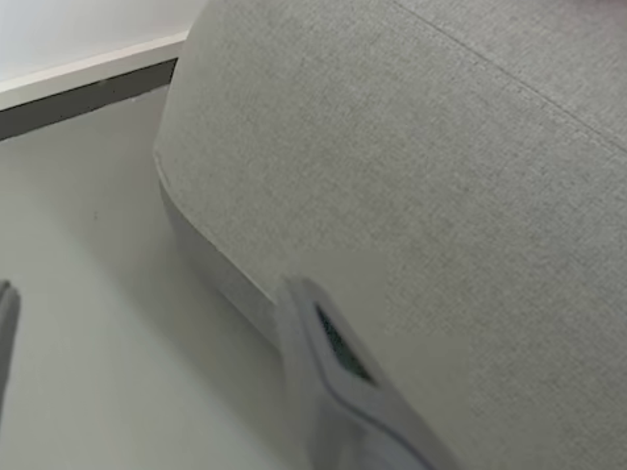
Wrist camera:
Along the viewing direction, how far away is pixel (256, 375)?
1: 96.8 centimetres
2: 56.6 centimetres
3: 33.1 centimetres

2

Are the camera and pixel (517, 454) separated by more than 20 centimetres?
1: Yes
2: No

1

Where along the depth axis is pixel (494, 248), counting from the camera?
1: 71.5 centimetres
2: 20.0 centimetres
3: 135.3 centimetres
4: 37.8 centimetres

4

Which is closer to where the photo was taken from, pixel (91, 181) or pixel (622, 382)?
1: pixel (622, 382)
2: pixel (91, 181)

1

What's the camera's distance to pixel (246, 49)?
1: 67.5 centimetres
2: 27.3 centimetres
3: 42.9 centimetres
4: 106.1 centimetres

3

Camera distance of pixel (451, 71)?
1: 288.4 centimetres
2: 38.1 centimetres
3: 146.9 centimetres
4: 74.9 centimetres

2

